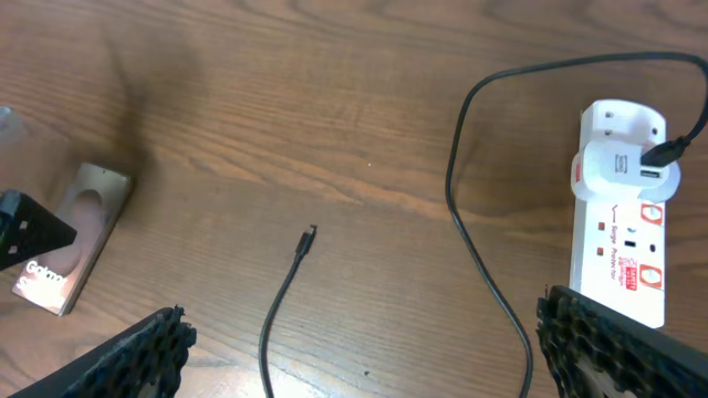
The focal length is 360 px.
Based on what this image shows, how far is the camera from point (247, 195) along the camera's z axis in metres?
0.387

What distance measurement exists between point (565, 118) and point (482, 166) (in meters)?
0.098

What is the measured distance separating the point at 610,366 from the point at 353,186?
1.033 feet

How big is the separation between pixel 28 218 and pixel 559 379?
383 millimetres

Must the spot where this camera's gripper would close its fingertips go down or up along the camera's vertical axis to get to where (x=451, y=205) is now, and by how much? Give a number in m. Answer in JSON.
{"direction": "up", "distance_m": 0.027}

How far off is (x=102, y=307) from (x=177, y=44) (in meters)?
0.328

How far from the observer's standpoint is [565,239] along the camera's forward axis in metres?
0.329

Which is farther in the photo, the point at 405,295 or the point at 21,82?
the point at 21,82

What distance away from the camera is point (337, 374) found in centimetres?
32.4

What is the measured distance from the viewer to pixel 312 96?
410 mm

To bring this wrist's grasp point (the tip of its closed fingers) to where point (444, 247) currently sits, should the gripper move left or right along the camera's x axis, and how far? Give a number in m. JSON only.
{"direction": "right", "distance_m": 0.089}

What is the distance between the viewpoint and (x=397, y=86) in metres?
0.399

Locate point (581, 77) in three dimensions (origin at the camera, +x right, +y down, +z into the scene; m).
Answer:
(0.241, -0.125, 0.371)

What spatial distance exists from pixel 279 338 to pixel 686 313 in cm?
35.3

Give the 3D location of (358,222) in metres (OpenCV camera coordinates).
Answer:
(0.008, 0.026, 0.361)

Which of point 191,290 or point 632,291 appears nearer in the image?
point 632,291

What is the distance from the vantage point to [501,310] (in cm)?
32.0

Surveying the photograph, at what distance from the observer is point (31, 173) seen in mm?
437

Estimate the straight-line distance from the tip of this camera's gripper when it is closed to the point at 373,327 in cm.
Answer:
25.2

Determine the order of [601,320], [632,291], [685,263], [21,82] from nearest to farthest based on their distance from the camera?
[601,320] → [632,291] → [685,263] → [21,82]

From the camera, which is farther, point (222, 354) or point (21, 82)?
point (21, 82)

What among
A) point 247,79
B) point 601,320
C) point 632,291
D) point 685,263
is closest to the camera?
point 601,320

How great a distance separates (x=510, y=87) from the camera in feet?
1.245

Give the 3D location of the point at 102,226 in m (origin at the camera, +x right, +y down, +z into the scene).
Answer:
(-0.274, 0.032, 0.393)

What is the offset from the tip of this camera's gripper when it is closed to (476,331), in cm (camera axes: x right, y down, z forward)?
(11.2, 8.4, 22.3)

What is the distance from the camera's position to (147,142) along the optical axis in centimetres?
42.5

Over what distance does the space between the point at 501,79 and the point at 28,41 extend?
0.634m
